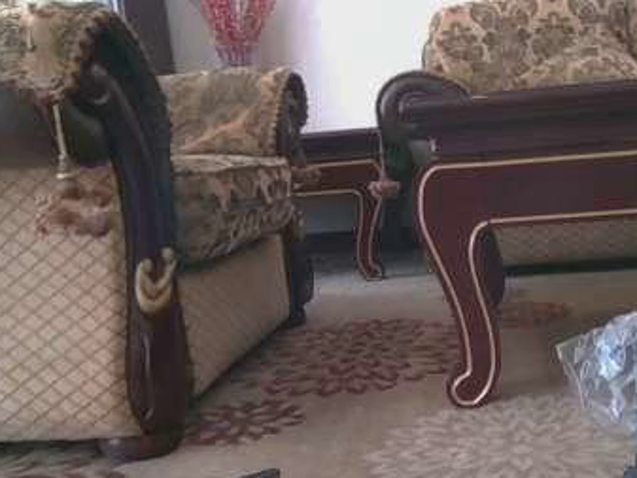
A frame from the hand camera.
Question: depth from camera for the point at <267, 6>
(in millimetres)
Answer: Its depth is about 3273 mm.

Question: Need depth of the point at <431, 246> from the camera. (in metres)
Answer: Close to 1.204 m.

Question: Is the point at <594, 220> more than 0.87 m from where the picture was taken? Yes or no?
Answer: Yes

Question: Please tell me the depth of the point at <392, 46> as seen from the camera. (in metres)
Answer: Roughly 3.242 m from the viewpoint.

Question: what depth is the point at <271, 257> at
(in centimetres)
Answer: About 178.8 cm from the camera.

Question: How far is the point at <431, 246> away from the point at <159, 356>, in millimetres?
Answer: Roughly 458 mm in a straight line.

